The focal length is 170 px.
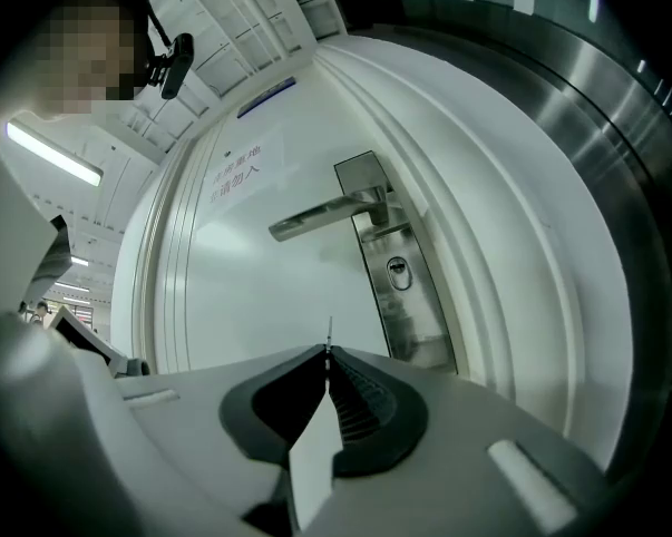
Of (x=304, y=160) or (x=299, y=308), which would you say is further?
(x=304, y=160)

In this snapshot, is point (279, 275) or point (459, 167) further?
point (279, 275)

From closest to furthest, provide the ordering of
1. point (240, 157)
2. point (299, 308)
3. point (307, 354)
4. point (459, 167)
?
point (307, 354)
point (459, 167)
point (299, 308)
point (240, 157)

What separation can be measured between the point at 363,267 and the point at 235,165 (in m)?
0.456

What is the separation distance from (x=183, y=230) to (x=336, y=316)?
554mm

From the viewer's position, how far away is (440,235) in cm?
16.7

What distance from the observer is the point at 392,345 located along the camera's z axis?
173 millimetres

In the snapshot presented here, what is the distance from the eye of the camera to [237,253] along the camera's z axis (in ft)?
0.957

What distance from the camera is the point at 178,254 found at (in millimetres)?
391

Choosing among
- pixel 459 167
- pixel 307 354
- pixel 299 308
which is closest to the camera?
pixel 307 354

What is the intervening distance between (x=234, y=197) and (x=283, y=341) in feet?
1.099

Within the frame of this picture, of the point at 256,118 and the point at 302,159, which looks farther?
the point at 256,118

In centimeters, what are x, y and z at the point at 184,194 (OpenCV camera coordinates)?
(-59.6, -28.8, 49.1)

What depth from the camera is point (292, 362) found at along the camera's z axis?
0.262 ft

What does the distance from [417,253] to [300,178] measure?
238mm

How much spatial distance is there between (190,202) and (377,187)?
63.0cm

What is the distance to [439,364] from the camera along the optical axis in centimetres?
15.1

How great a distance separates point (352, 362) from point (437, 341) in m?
0.128

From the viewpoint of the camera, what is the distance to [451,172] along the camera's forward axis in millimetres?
156

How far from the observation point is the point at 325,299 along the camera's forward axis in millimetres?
220

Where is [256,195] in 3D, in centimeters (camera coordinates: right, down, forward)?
(-16.4, -15.1, 31.2)

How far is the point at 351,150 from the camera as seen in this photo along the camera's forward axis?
10.18 inches

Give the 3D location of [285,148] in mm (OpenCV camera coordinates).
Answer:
(-113, -269, 321)
